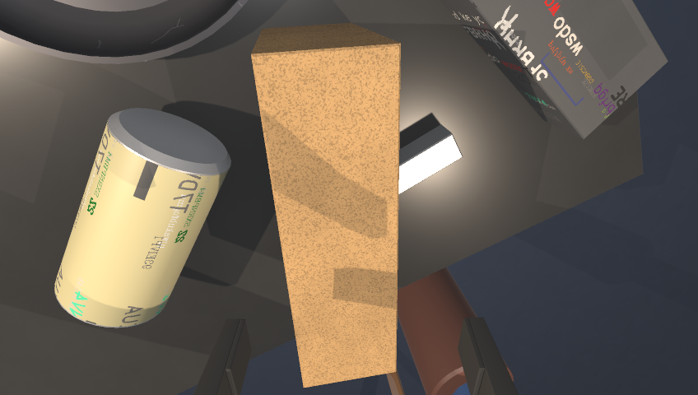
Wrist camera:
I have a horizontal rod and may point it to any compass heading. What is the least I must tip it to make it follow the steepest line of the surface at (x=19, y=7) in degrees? 25 degrees
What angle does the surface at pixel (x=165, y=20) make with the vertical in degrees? 66 degrees
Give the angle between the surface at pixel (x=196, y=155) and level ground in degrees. 90 degrees
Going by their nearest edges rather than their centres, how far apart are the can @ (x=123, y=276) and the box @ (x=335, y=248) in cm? 2.8 cm
